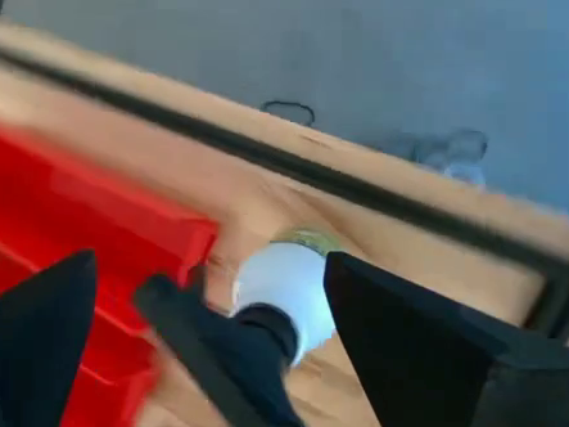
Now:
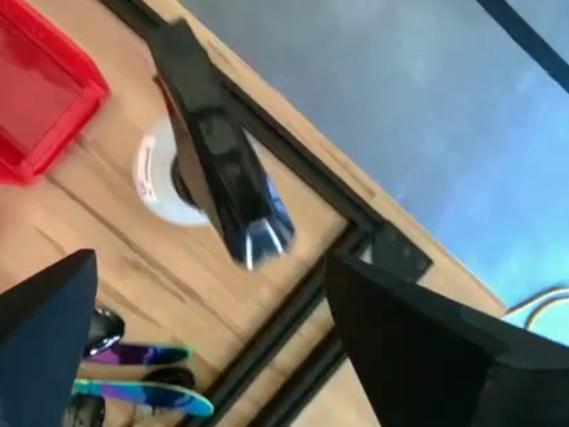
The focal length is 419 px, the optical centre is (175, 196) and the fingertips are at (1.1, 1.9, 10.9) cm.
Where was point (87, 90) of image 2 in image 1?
[197, 233]
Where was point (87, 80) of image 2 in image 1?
[193, 226]
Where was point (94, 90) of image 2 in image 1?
[203, 230]
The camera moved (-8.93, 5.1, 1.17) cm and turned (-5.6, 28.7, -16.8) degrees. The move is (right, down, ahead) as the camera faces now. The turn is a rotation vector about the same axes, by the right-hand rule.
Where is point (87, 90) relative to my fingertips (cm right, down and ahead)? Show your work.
Match in image 1: (197, 233)
Lens distortion: small
Without the rotation = (197, 233) rotated by (5.6, -28.7, 16.8) degrees = (-30, 165)
Disparity in x = -30 − 87 = -117 px
Pixels from centre = -30 − 175 = -205 px
Depth = (focal length × move right − pixels from centre × move ahead) / disparity = (419 × (-8.93) − (-205) × 1.17) / (-117) = (-3741.67 − (-239.85)) / (-117) = -3501.82 / (-117) = 29.9 cm
Right of the camera = (x − centre x) × depth / focal length = (87 − 175) × 29.9 / 419 = -6.3 cm
Down from the camera = (y − centre y) × depth / focal length = (90 − 196) × 29.9 / 419 = -7.6 cm
From the fingertips = (right, down, depth) − fingertips = (-6.3, -7.6, 29.9) − (1.1, 1.9, 10.9) = (-7.4, -9.5, 19.0) cm
Between the fingers? no
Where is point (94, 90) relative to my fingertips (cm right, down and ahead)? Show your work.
Match in image 1: (203, 230)
Lens distortion: small
Without the rotation = (203, 230) rotated by (5.6, -28.7, 16.8) degrees = (-22, 164)
Disparity in x = -22 − 94 = -116 px
Pixels from centre = -22 − 175 = -197 px
Depth = (focal length × move right − pixels from centre × move ahead) / disparity = (419 × (-8.93) − (-197) × 1.17) / (-116) = (-3741.67 − (-230.49)) / (-116) = -3511.18 / (-116) = 30.3 cm
Right of the camera = (x − centre x) × depth / focal length = (94 − 175) × 30.3 / 419 = -5.9 cm
Down from the camera = (y − centre y) × depth / focal length = (90 − 196) × 30.3 / 419 = -7.7 cm
From the fingertips = (right, down, depth) − fingertips = (-5.9, -7.7, 30.3) − (1.1, 1.9, 10.9) = (-7.0, -9.6, 19.4) cm
Between the fingers? no
